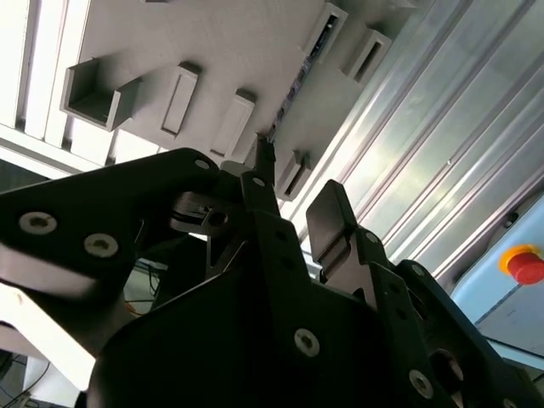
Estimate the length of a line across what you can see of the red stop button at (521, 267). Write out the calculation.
Physical size ≈ 3.5 cm
Endpoints: (521, 245), (521, 284)
Apparent size = 284 - 245 = 39 px
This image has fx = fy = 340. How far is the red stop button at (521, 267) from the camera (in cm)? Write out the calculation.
Depth = focal length · physical size / apparent size = 340 · 3.5 / 39 = 30.5 cm
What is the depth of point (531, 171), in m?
0.30
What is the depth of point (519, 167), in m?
0.30
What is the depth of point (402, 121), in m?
0.28
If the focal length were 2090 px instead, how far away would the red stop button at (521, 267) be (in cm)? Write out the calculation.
Depth = focal length · physical size / apparent size = 2090 · 3.5 / 39 = 187.6 cm
